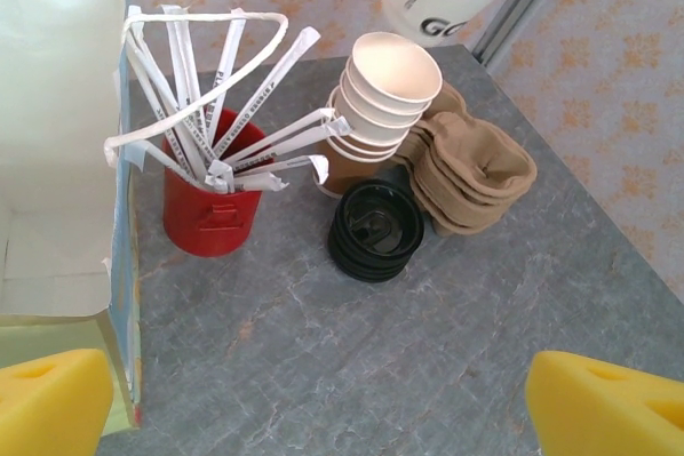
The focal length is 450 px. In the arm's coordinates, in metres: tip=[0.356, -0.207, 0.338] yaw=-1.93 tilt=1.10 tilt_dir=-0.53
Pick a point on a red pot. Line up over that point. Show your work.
Red pot: pixel (213, 209)
Spot straight below the gripper: below the image
Error right in the image ≈ -0.020 m
Error up in the image ≈ 0.187 m
Image right, in the arm's axes = (cos(yaw), sin(yaw)) = (cos(-1.93), sin(-1.93)) = (-0.352, -0.936)
Image up, in the arm's axes = (-sin(yaw), cos(yaw)) = (0.936, -0.352)
Move = error right × image right + error up × image up = -0.020 × (-0.352, -0.936) + 0.187 × (0.936, -0.352) = (0.182, -0.047) m
Goal = tip + move = (0.356, -0.207) + (0.182, -0.047) = (0.538, -0.254) m
Length of the move = √(0.182² + (-0.047)²) = 0.188 m
Lined up before the move (within 0.02 m)? 0.188 ≥ 0.02, so no
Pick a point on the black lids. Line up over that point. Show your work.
Black lids: pixel (375, 233)
Spot straight below the gripper: below the image
Error right in the image ≈ 0.144 m
Error up in the image ≈ 0.216 m
Image right, in the arm's axes = (cos(yaw), sin(yaw)) = (cos(-1.93), sin(-1.93)) = (-0.352, -0.936)
Image up, in the arm's axes = (-sin(yaw), cos(yaw)) = (0.936, -0.352)
Move = error right × image right + error up × image up = 0.144 × (-0.352, -0.936) + 0.216 × (0.936, -0.352) = (0.151, -0.211) m
Goal = tip + move = (0.356, -0.207) + (0.151, -0.211) = (0.507, -0.418) m
Length of the move = √(0.151² + (-0.211)²) = 0.259 m
Lined up before the move (within 0.02 m)? 0.259 ≥ 0.02, so no
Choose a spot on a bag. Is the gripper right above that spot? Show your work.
Bag: pixel (33, 101)
Spot straight below the gripper: below the image
Error right in the image ≈ -0.154 m
Error up in the image ≈ 0.213 m
Image right, in the arm's axes = (cos(yaw), sin(yaw)) = (cos(-1.93), sin(-1.93)) = (-0.352, -0.936)
Image up, in the arm's axes = (-sin(yaw), cos(yaw)) = (0.936, -0.352)
Move = error right × image right + error up × image up = -0.154 × (-0.352, -0.936) + 0.213 × (0.936, -0.352) = (0.254, 0.069) m
Goal = tip + move = (0.356, -0.207) + (0.254, 0.069) = (0.610, -0.138) m
Length of the move = √(0.254² + 0.069²) = 0.263 m
Lined up (within 0.02 m)? 0.263 ≥ 0.02, so no
